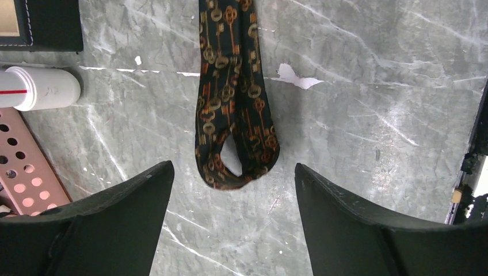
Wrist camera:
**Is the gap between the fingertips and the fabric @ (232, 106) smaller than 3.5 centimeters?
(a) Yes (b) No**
b

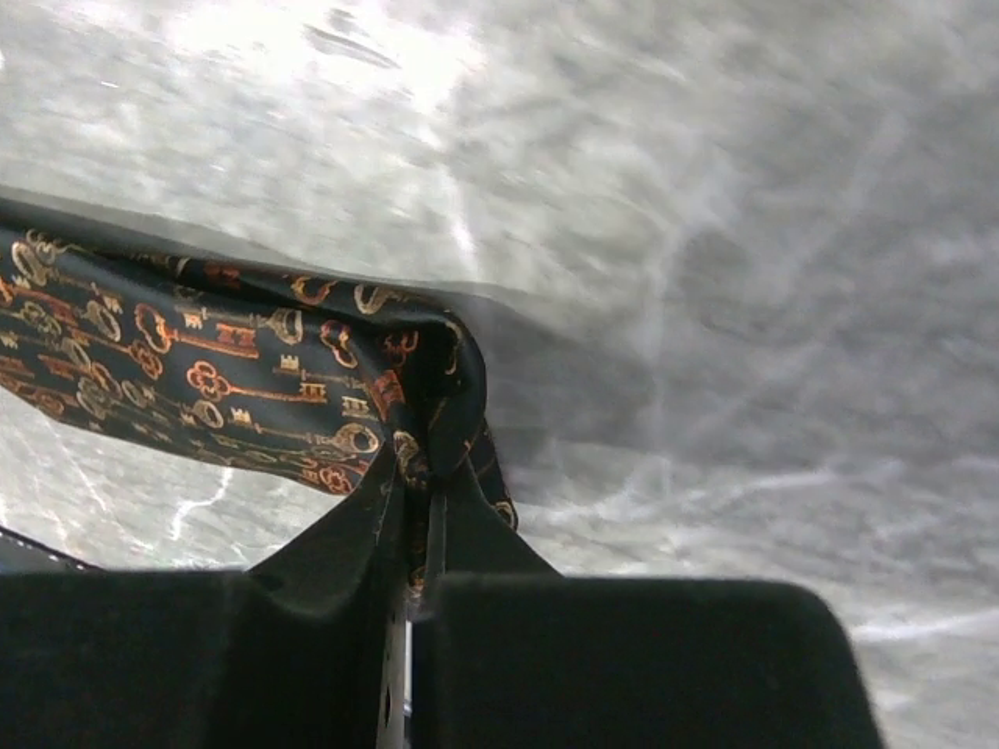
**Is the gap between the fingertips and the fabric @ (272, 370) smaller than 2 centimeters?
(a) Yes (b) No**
b

